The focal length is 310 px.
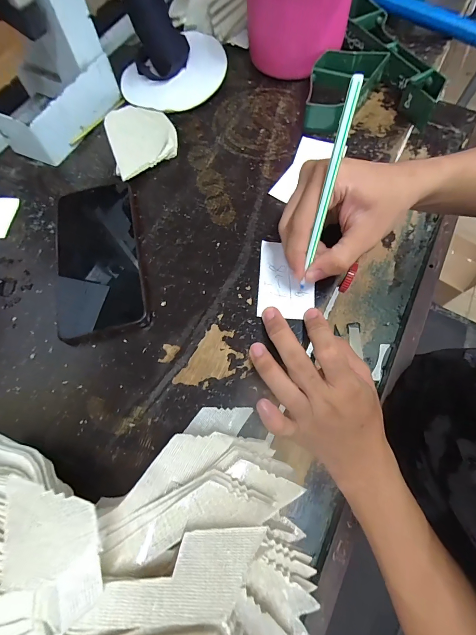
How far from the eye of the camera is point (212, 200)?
1.041 ft

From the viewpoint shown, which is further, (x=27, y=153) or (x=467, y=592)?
(x=27, y=153)

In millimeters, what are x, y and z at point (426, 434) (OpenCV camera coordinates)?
(215, 134, 352)

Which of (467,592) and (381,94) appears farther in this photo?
(381,94)

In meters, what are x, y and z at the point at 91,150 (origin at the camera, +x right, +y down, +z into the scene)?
(-0.171, -0.194, 0.359)

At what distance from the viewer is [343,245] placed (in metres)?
0.239

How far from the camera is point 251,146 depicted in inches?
13.66

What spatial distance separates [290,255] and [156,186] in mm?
180

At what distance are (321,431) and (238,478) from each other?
0.310ft

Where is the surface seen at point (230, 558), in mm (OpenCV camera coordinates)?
(-3, 111, 142)

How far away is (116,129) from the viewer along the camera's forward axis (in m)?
0.349

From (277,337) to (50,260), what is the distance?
0.232 metres

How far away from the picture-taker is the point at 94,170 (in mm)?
346

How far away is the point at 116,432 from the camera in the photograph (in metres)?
0.229

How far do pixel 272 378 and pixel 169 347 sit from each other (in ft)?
0.292

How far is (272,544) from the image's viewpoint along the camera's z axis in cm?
16.1

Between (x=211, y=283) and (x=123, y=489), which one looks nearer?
(x=123, y=489)

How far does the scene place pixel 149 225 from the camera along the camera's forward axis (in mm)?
308

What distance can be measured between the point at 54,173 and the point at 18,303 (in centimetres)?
16.4

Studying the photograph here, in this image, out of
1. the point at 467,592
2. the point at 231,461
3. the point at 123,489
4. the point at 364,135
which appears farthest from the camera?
the point at 364,135

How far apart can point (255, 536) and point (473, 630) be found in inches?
8.96

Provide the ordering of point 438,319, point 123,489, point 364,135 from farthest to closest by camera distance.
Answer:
point 438,319 > point 364,135 > point 123,489

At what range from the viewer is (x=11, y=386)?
24.8 centimetres
